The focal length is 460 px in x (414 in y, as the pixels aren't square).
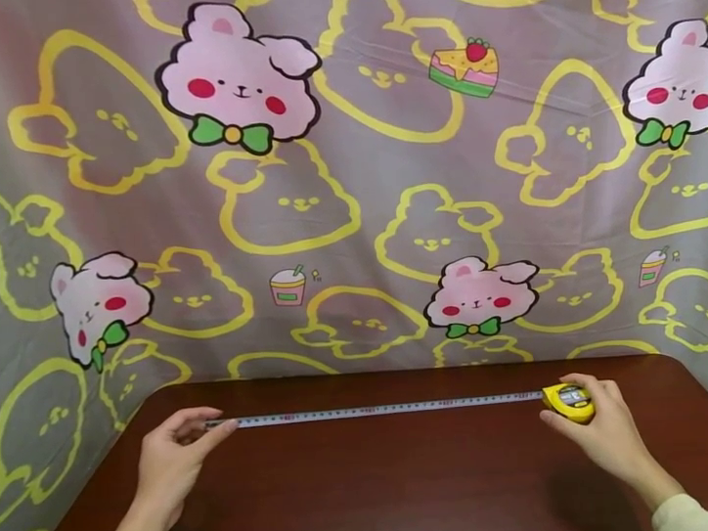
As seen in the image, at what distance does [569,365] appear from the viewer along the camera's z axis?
87.5cm

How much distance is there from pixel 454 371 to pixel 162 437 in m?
0.519

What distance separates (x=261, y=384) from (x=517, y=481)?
0.493m

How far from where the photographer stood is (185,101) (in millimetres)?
615

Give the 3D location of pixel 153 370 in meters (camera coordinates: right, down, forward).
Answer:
(-0.349, 0.207, 0.912)

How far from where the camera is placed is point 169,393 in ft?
3.022

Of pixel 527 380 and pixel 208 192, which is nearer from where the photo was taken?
pixel 208 192

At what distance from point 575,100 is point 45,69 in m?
0.669

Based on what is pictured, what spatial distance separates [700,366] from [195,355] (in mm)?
917

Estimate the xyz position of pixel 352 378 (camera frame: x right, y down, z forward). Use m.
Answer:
(0.001, 0.240, 0.908)

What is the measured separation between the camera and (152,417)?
86.0 centimetres

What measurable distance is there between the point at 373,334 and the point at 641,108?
0.580 metres

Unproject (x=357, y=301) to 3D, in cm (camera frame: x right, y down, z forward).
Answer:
(0.9, 6.7, 78.6)

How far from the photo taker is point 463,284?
749 mm

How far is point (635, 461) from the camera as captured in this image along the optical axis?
0.457 meters

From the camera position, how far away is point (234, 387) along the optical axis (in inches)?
35.69

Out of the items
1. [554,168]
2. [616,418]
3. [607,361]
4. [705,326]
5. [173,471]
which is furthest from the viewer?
[607,361]

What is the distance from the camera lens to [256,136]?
647 millimetres

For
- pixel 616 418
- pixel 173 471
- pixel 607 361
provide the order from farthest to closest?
pixel 607 361 > pixel 173 471 > pixel 616 418

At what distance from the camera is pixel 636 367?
0.839 m

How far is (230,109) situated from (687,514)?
0.719 m

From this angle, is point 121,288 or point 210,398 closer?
point 121,288

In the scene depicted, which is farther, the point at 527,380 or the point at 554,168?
the point at 527,380
